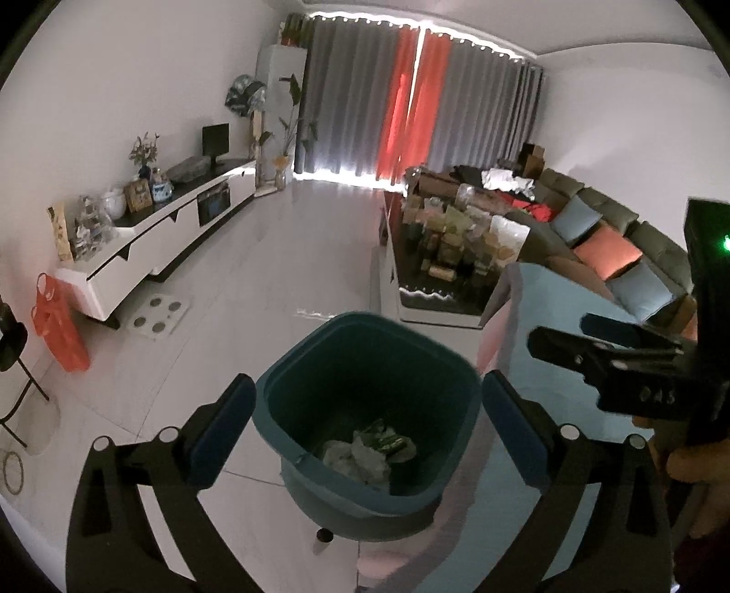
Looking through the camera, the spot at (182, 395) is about 82.6 cm away.
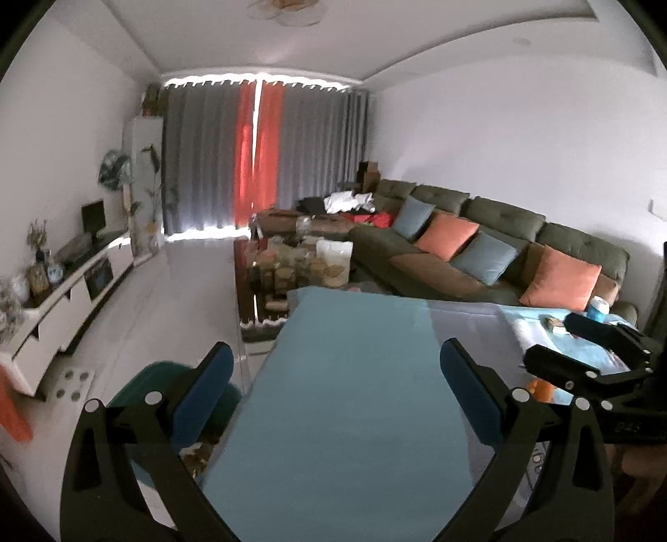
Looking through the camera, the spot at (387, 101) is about 314.3 cm away.
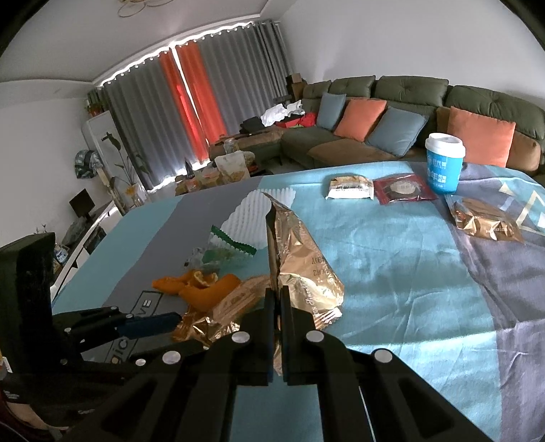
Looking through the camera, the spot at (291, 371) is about 5.7 cm away.
